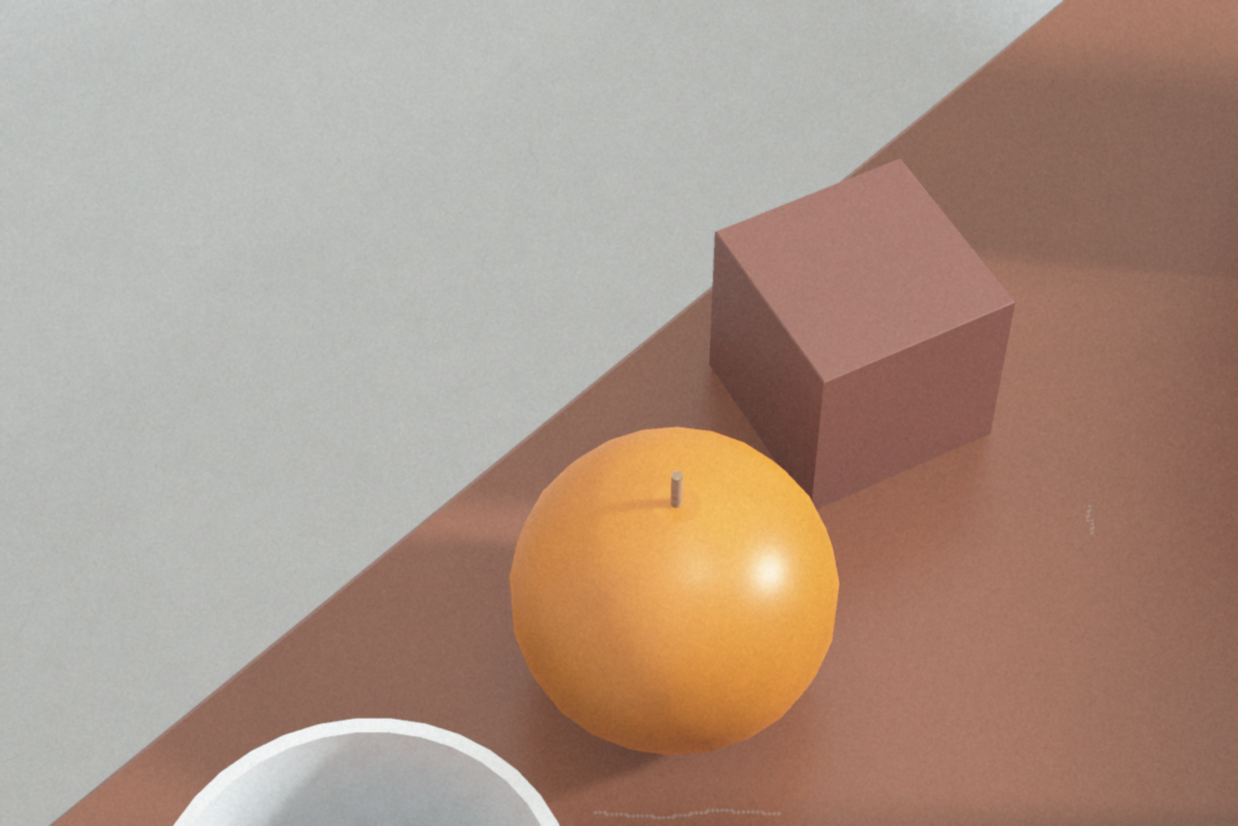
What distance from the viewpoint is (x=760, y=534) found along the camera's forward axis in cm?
54.5

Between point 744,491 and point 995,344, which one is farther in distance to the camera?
point 995,344

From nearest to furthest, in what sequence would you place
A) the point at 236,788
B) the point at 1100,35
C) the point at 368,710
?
the point at 236,788 → the point at 368,710 → the point at 1100,35

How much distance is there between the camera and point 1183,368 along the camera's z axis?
65.3 cm

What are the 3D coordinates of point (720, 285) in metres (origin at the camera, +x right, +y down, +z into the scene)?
(0.025, -0.031, 0.624)

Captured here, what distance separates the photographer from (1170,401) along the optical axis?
647mm

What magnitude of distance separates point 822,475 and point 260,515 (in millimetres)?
928

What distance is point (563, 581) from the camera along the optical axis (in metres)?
0.546

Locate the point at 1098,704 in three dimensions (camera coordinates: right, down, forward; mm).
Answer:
(111, 67, 593)

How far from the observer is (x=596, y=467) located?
558 mm

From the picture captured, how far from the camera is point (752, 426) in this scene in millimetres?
641

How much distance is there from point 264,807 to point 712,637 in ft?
0.328

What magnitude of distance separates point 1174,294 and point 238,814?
297mm

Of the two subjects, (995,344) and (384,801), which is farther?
(995,344)

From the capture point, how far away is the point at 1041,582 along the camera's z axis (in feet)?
2.013

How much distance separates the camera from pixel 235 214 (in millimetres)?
1649

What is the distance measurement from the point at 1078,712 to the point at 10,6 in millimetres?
1331

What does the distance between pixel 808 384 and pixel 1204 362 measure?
0.121 metres

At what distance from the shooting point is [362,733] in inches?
19.54

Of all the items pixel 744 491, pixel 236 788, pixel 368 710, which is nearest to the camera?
pixel 236 788

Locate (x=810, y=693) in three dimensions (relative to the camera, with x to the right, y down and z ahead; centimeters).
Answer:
(4.4, 6.5, 59.5)

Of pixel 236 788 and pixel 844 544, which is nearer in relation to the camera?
pixel 236 788

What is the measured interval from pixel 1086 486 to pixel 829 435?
0.072 m
